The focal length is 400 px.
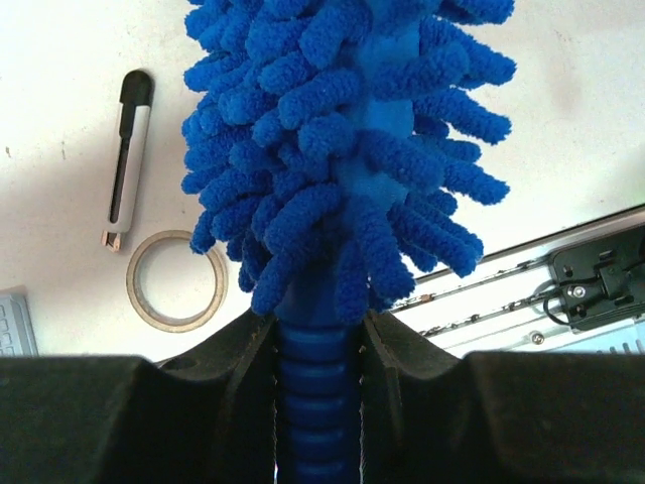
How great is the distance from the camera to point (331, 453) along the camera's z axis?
106mm

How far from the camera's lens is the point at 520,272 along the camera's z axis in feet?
1.122

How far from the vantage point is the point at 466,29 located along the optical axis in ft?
1.125

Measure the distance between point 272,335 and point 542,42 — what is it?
1.209 ft

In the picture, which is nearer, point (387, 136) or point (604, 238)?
point (387, 136)

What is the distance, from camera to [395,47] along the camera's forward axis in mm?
90

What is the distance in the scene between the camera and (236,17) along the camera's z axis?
0.332ft

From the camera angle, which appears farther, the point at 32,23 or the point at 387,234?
the point at 32,23

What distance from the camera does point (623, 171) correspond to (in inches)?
13.16

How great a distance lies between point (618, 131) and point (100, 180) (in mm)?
464

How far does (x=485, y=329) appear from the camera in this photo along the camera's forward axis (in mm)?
344

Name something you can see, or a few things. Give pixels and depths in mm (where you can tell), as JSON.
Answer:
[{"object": "utility knife", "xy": [125, 162], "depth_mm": 356}, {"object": "tape ring", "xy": [178, 280]}]

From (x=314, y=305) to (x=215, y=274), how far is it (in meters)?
0.272

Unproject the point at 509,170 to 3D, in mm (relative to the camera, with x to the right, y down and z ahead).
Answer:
(162, -61, 342)

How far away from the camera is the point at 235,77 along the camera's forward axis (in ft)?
0.332

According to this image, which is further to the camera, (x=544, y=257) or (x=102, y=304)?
(x=102, y=304)

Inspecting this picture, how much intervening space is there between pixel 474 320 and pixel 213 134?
0.306 metres

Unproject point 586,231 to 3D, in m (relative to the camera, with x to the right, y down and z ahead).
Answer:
(0.225, -0.009, 0.336)
